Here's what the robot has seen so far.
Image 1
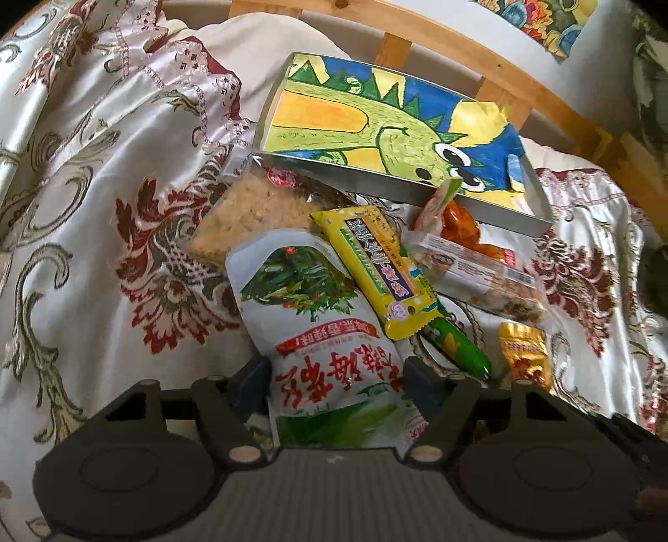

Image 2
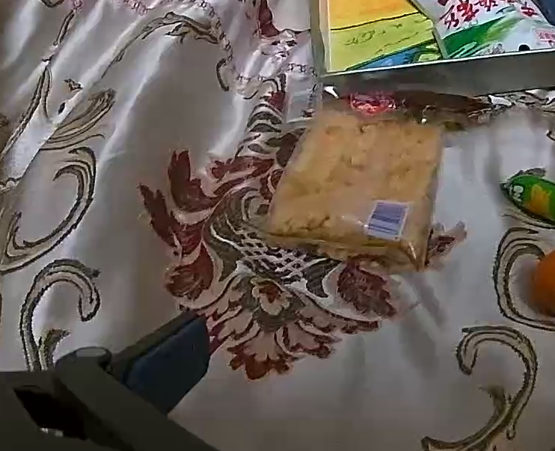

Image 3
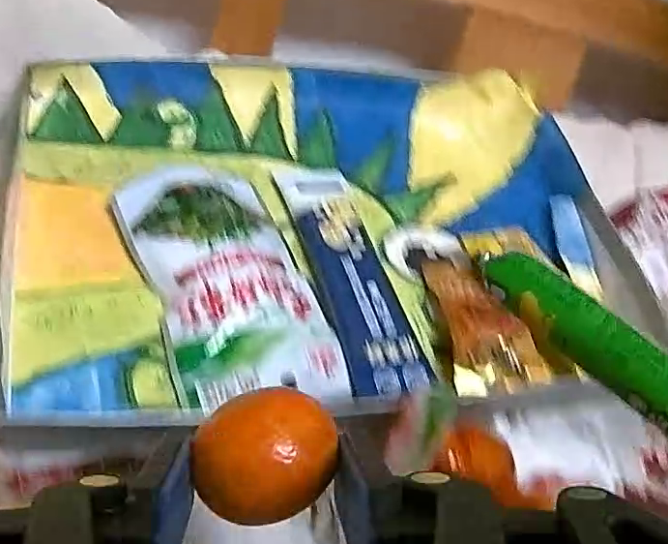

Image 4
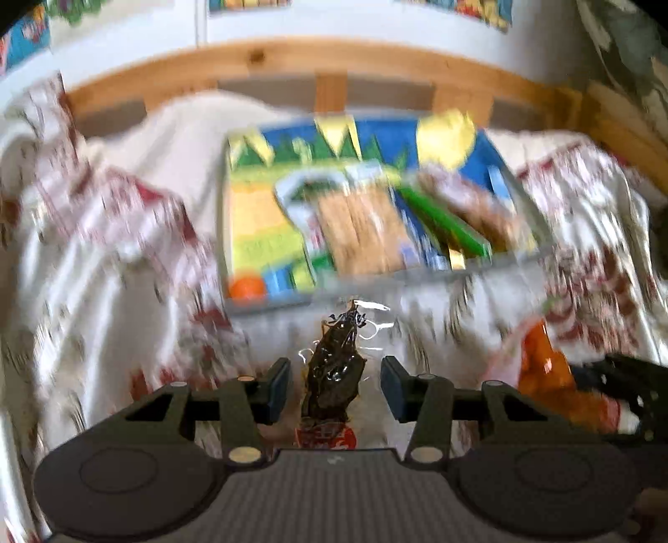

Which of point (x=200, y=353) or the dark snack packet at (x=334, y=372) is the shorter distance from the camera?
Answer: the dark snack packet at (x=334, y=372)
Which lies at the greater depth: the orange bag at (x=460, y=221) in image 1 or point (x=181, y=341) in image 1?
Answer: the orange bag at (x=460, y=221) in image 1
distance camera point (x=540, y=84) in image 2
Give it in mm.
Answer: 304 mm
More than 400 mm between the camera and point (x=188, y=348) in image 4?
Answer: nope
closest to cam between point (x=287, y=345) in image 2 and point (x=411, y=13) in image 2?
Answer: point (x=287, y=345) in image 2
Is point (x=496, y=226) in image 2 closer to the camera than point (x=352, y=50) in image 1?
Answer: yep
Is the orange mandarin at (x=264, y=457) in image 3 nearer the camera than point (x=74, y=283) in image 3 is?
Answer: yep
